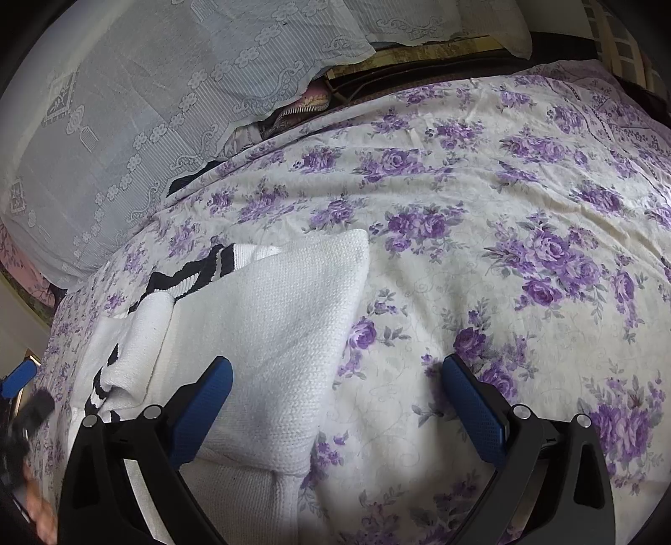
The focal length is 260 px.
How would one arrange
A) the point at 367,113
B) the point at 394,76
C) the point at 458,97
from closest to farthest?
1. the point at 458,97
2. the point at 367,113
3. the point at 394,76

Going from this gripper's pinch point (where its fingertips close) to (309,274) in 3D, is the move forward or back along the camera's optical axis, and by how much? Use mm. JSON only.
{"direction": "forward", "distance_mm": 30}

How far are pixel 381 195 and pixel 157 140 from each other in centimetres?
58.8

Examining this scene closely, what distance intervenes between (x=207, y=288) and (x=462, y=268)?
0.576 ft

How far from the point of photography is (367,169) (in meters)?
0.23

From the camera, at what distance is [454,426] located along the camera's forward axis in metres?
0.08

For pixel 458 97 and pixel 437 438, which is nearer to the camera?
pixel 437 438

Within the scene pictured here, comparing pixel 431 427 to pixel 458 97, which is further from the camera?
pixel 458 97

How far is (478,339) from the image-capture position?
97mm

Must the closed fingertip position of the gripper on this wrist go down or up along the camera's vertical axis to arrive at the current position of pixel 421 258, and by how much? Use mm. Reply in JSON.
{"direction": "up", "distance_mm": 52}

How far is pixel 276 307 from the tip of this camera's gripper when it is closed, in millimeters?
49

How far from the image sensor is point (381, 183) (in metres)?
0.20

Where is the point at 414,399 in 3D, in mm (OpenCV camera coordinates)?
(31, 45, 93)

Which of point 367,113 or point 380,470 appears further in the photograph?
point 367,113

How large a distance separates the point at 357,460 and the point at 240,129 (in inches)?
23.34

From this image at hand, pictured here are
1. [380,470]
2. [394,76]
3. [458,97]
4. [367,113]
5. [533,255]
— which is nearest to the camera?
[380,470]

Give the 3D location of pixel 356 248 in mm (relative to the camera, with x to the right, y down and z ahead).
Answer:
(12, -23, 163)

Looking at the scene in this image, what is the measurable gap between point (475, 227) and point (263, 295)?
13.7cm

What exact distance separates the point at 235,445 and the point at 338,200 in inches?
7.90

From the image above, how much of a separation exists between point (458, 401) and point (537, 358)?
0.04 meters

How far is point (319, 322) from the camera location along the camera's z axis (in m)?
0.13

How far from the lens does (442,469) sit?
69 millimetres

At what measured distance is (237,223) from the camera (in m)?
0.28

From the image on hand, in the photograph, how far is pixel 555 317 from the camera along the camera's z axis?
3.28 inches

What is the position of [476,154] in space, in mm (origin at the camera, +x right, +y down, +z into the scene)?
(123, -116, 183)

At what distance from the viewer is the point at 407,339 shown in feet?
0.37

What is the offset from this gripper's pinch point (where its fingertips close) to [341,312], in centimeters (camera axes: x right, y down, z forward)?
(0.1, -2.3, 0.0)
